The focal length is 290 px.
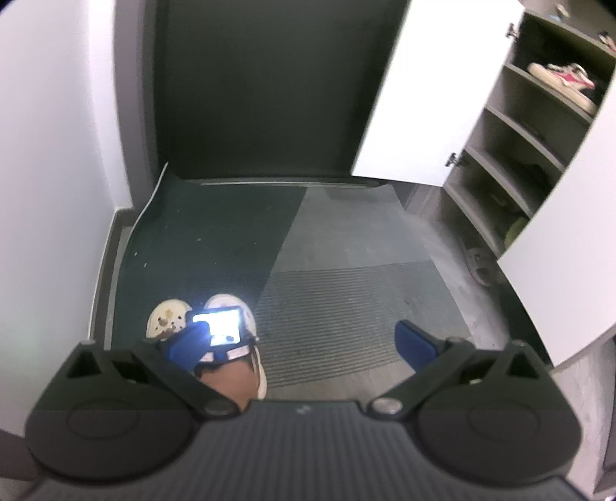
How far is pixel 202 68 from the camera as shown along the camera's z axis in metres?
0.655

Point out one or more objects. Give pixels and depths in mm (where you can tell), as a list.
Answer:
- white wall (57, 154)
- open shoe cabinet (513, 161): 889 mm
- grey ribbed mat (346, 308): 745 mm

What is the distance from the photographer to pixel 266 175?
99.6 cm

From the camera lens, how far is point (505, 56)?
1.905 feet

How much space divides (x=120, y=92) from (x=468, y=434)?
76.5cm

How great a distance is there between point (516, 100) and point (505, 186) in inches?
14.58

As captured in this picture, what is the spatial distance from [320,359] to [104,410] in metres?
0.628

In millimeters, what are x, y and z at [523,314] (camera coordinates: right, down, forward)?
(826, 228, 855)

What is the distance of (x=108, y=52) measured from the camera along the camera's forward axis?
397mm

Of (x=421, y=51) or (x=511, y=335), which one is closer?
(x=421, y=51)

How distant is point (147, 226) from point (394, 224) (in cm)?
84.1

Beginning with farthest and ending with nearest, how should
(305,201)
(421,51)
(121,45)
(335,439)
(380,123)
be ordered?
(305,201) → (380,123) → (421,51) → (121,45) → (335,439)

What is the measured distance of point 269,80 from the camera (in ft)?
2.417

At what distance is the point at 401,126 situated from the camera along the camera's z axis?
30.09 inches

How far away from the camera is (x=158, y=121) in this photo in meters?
0.731

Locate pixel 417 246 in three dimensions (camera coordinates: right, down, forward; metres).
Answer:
(0.392, -0.030, 0.976)

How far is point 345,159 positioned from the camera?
3.346 ft

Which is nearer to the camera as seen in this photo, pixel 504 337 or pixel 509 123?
pixel 509 123
